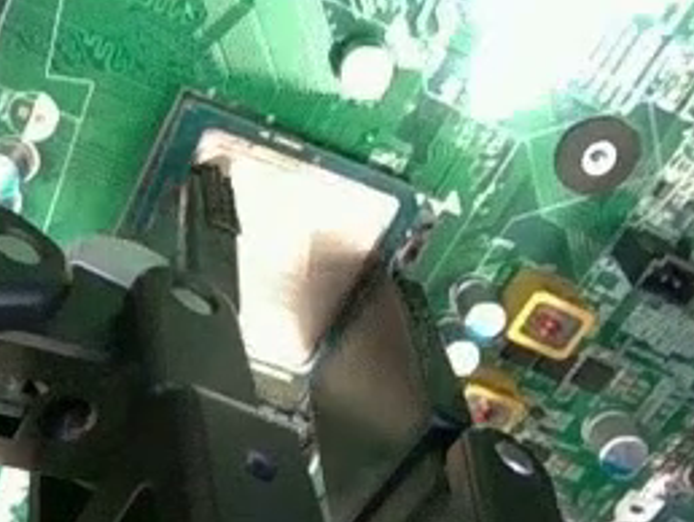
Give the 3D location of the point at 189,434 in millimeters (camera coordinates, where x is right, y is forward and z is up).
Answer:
(-13, 88, -15)

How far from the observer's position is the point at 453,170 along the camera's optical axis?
15.9 cm

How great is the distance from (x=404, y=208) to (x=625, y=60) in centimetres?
3.6

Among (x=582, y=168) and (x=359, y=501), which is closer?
(x=359, y=501)

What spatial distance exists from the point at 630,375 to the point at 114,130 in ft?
0.302

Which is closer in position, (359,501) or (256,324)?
(359,501)

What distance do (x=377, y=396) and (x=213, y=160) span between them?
0.039m

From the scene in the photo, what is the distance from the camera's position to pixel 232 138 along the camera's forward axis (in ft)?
0.483

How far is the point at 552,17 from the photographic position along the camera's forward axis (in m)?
0.151

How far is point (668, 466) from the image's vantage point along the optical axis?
189 millimetres

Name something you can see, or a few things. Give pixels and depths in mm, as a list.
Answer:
- cpu (299, 254): 156 mm

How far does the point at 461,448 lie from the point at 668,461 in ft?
0.260

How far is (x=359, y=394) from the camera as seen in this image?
0.482ft

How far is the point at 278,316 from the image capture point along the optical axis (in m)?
0.160

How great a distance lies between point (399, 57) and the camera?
151mm

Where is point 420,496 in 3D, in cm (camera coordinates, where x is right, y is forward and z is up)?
(0.8, 12.5, -2.8)

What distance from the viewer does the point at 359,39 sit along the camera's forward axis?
0.486ft
